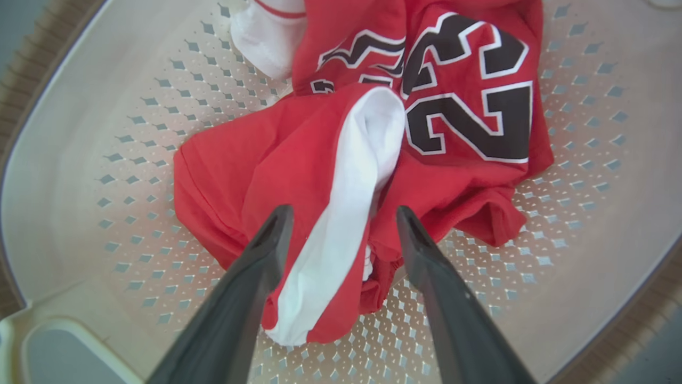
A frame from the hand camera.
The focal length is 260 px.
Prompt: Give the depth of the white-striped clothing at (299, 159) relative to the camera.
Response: The white-striped clothing at (299, 159) has a depth from the camera of 12.7cm.

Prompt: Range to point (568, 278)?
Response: The camera is separated from point (568, 278) by 12.4cm.

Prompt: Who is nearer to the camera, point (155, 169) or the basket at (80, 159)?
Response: Weighing point (155, 169) against the basket at (80, 159) for camera distance, the nearer is the basket at (80, 159).

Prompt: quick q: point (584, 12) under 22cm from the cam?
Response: Yes.

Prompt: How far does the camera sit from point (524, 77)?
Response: The range from the camera to point (524, 77) is 13.4cm.

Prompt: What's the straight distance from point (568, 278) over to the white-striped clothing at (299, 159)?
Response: As the crow flies, point (568, 278) to the white-striped clothing at (299, 159) is 14.6cm.

